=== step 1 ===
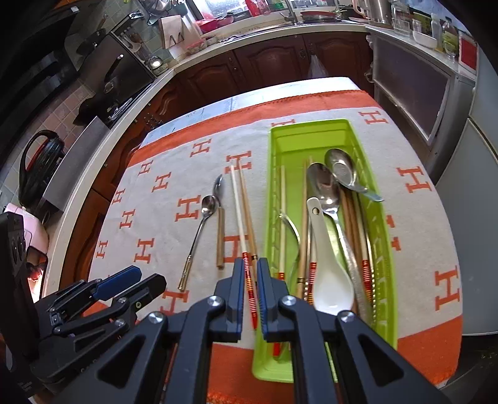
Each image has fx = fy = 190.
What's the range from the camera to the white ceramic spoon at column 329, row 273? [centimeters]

17.0

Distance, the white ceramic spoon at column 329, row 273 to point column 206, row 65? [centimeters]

109.8

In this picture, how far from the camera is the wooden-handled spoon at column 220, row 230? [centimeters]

24.9

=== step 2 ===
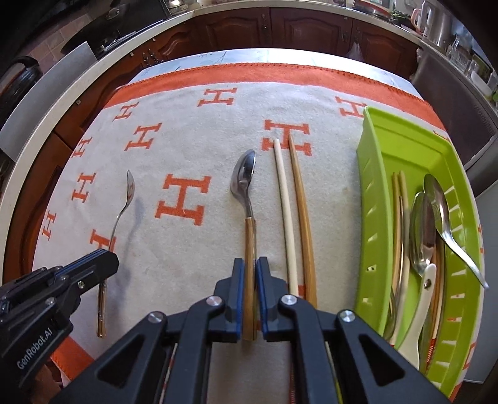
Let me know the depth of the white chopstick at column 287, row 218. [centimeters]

13.6

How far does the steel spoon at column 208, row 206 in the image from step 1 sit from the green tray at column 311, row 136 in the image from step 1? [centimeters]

18.2

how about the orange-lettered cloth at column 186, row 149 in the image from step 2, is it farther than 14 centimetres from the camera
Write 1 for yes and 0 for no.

1

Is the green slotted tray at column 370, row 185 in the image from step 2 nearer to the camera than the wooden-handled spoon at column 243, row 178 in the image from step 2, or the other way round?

green slotted tray

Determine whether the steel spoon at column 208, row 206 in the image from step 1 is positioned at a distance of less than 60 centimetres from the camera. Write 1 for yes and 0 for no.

1

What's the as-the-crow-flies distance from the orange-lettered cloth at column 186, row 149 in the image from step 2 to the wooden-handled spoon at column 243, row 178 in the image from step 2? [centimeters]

7.5

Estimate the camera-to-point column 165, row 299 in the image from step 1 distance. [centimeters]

22.9

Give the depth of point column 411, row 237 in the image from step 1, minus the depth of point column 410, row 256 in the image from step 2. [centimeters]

5.4

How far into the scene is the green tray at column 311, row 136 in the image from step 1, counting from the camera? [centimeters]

25.3

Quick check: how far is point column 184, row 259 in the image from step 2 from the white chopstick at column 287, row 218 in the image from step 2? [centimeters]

8.3

